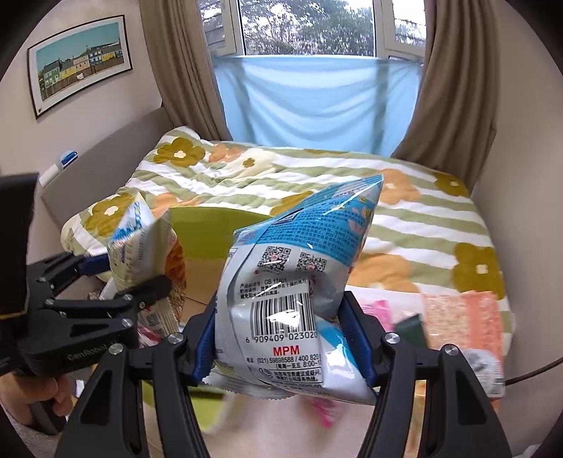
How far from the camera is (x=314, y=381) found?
0.067 m

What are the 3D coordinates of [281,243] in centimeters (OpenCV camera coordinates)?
(0.0, 0.2, 8.9)

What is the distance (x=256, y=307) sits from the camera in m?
0.082

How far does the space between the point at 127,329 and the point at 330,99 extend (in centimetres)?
117.6

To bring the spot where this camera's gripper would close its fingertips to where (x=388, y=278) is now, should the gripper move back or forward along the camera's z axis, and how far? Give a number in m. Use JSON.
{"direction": "forward", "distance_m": 0.334}

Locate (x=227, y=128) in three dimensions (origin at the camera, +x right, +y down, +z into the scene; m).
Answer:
(-0.312, -0.640, 1.099)

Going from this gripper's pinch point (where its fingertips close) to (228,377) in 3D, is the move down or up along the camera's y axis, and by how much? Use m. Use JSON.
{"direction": "down", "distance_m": 0.033}

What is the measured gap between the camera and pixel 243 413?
0.191 meters

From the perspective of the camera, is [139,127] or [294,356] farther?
[139,127]

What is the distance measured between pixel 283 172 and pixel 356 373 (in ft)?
2.682

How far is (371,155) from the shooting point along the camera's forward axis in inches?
32.26

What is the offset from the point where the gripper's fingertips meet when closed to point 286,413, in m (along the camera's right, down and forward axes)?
(0.005, 0.164, 0.060)

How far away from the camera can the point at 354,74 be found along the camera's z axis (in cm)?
79.0

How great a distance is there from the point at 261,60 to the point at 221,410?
1.326 m

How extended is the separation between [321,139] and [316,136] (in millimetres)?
31

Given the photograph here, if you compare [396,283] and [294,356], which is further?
[396,283]

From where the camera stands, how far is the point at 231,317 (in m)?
0.083

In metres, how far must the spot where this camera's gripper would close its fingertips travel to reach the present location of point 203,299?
0.210

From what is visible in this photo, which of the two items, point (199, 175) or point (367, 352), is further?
point (199, 175)

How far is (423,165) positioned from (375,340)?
1098mm

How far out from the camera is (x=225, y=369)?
0.276 feet

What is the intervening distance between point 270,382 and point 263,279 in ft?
0.144

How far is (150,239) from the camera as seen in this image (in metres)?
0.148

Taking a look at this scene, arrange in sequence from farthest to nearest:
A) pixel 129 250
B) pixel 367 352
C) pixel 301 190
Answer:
1. pixel 301 190
2. pixel 129 250
3. pixel 367 352

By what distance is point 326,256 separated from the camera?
3.33 inches

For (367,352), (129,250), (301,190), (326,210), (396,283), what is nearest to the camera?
(367,352)

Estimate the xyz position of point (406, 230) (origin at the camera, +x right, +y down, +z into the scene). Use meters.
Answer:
(0.365, -0.026, 0.551)
